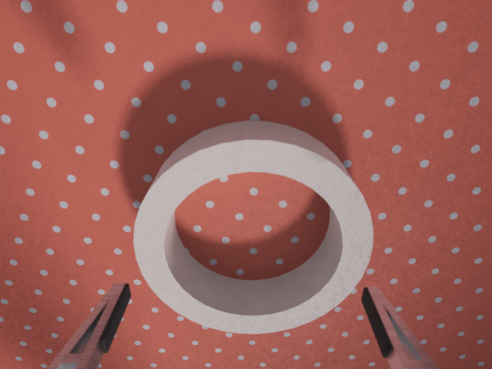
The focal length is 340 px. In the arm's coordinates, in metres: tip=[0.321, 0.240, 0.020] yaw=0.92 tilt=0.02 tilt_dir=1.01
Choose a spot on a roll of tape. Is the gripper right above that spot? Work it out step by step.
Roll of tape: pixel (263, 296)
Spot straight below the gripper: (245, 203)
Offset right in the picture ≈ 0.009 m
Offset up in the picture ≈ -0.047 m
Picture right, in the arm's axes = (cos(yaw), sin(yaw)) = (cos(0.92), sin(0.92)) = (0.606, 0.796)
Picture up, in the arm's axes = (-sin(yaw), cos(yaw)) = (-0.796, 0.606)
Move = offset right × picture right + offset up × picture up = 0.009 × (0.606, 0.796) + (-0.047) × (-0.796, 0.606) = (0.043, -0.021) m
Goal = tip + move = (0.321, 0.240) + (0.043, -0.021) = (0.364, 0.219) m
Distance to move = √(0.043² + (-0.021)²) = 0.048 m
Lined up (within 0.02 m)? 0.048 ≥ 0.02, so no
